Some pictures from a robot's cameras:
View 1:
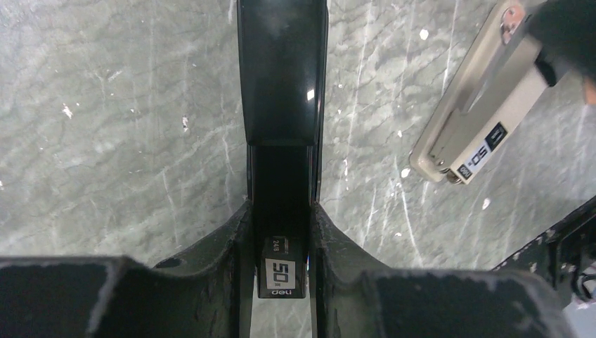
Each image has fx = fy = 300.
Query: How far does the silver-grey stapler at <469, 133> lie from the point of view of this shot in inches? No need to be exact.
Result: It's about 8 inches away.
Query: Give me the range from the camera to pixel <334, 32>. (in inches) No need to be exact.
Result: Close to 7 inches.
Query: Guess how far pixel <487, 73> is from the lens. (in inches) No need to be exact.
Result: It's 9 inches away.
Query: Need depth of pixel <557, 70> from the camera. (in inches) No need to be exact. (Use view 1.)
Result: I'd estimate 7 inches.
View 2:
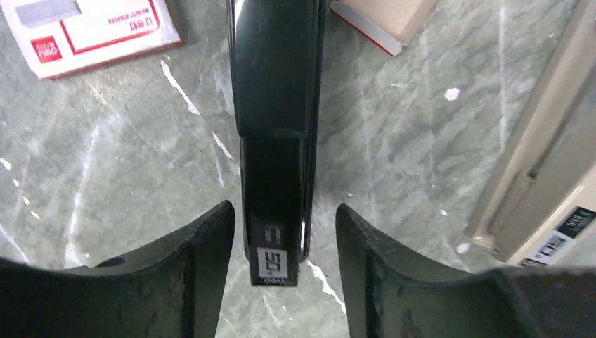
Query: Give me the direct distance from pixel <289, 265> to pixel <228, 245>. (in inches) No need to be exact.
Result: Roughly 1 inch in a straight line.
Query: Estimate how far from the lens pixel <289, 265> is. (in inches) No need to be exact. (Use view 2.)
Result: It's roughly 5 inches from the lens.
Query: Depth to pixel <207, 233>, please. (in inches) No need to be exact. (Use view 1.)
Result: Approximately 6 inches.
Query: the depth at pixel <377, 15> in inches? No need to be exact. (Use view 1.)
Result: That's 7 inches.
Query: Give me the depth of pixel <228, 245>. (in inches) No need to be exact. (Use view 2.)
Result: It's 5 inches away.
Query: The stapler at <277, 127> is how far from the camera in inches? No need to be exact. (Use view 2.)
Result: 4 inches or so.
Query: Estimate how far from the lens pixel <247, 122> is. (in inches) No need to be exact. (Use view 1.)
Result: Depth: 4 inches.
